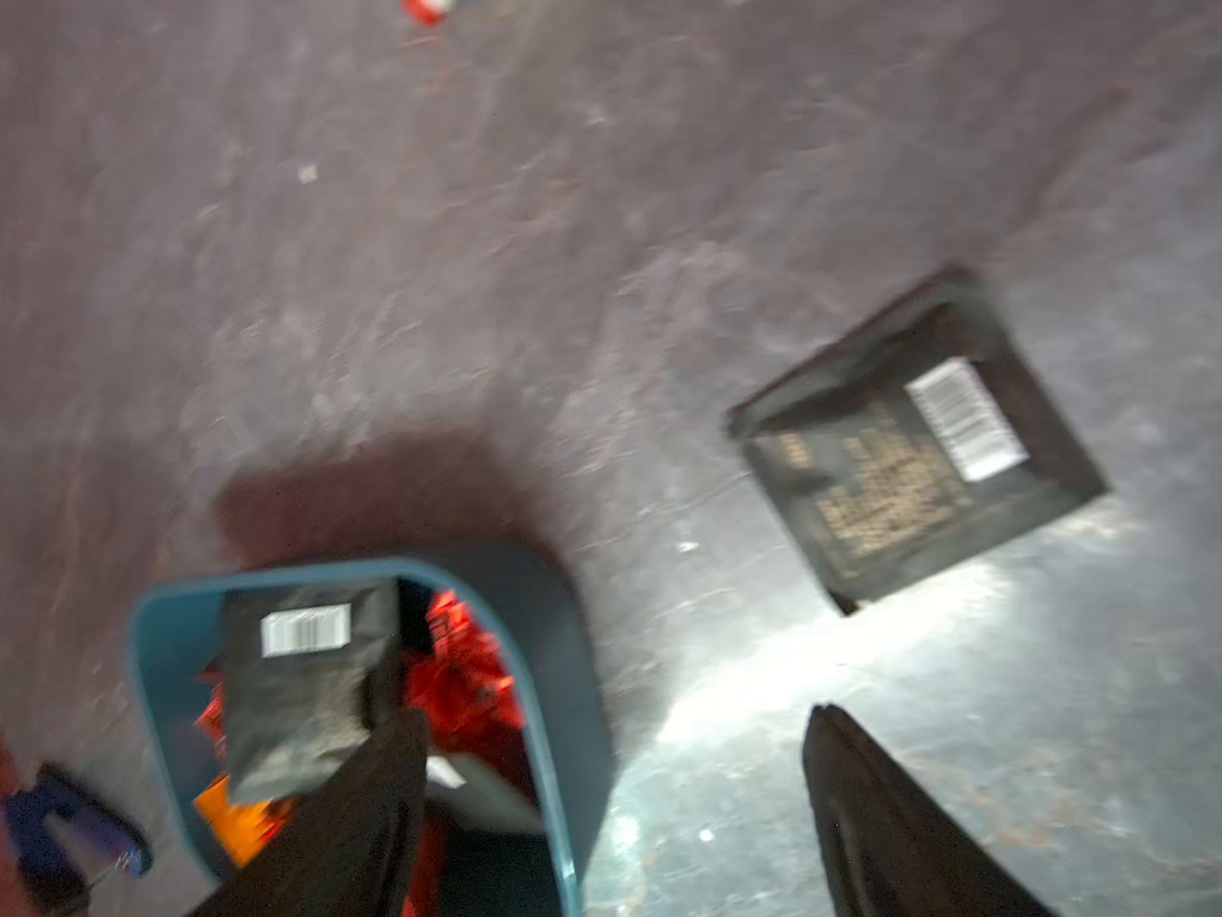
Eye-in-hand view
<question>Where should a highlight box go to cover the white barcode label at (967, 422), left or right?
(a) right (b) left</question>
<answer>a</answer>
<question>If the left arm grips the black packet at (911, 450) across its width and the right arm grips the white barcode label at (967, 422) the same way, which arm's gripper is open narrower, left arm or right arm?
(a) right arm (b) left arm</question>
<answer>a</answer>
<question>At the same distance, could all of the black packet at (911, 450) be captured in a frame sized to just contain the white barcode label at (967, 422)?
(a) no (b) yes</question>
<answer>a</answer>
